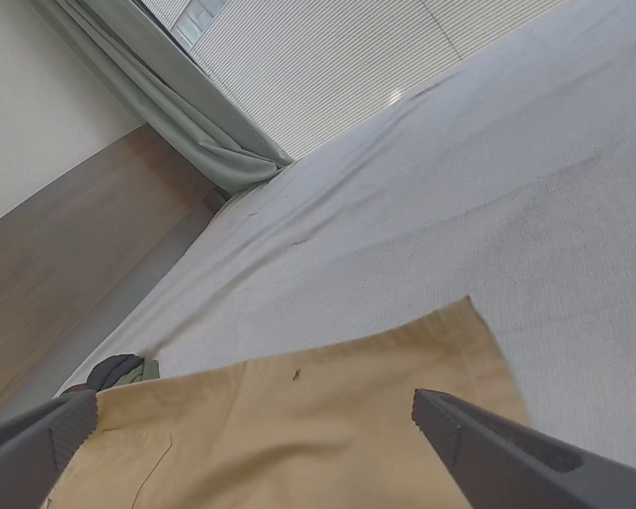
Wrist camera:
Please tell me the depth of the spot at x=508, y=247 as seen from the camera. I need it in cm. Just the number. -> 24.5
What depth would a depth sensor at the camera report for the spot at x=333, y=124 (cm)? Just the number. -> 108.8
Is the spot at x=503, y=261 more than 40 centimetres from where the picture was taken? (yes/no) -> No
How far away from the viewer does the spot at x=22, y=241 sit (cm)? Just the number. -> 74.0
What's the camera's distance to the spot at x=278, y=154 (cm)? Just the number. -> 115.2
What distance separates the spot at x=297, y=449 from the camera (cm)? Just the number. -> 19.8
Can you tell how far the spot at x=395, y=485 is from the camera (cm)? Just the number. -> 15.4
